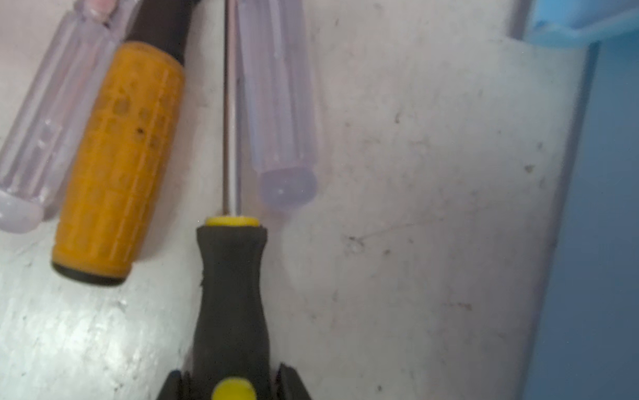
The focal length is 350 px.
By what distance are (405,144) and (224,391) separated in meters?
0.077

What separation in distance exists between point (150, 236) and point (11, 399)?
0.060 m

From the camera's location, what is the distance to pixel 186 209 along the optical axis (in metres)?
0.094

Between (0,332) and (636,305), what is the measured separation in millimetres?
152

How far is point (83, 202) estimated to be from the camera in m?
0.069

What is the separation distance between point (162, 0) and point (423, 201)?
8.7 centimetres

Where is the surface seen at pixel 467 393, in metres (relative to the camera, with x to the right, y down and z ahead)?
(0.038, 0.049, 0.110)

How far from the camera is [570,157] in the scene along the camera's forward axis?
117 millimetres

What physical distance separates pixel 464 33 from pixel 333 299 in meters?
0.080

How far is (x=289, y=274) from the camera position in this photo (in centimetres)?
10.1

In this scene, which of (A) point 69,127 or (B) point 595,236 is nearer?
(A) point 69,127

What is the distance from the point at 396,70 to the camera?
0.108m

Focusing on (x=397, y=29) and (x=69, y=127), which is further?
(x=397, y=29)

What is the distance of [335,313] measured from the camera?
103 mm

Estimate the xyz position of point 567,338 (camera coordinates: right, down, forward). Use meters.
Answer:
(0.055, 0.030, 0.101)

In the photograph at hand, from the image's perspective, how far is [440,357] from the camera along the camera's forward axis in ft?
0.358

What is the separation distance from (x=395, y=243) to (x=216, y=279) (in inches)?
2.04

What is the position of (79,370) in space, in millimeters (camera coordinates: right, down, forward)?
(-68, 46, 87)

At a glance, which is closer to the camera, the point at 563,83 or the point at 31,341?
the point at 31,341

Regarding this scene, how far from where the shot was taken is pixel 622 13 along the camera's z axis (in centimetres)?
9.5

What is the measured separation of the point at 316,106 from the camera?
4.05 inches
